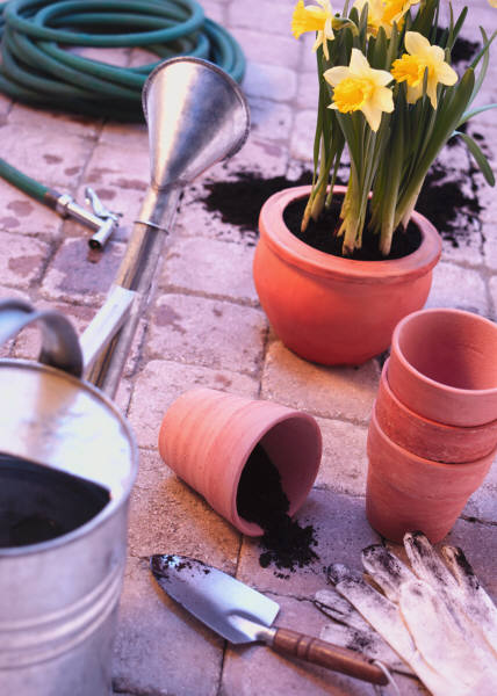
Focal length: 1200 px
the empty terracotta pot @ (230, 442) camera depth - 4.0 ft
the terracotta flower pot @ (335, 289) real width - 0.7 ft
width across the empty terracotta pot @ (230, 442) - 0.4 ft
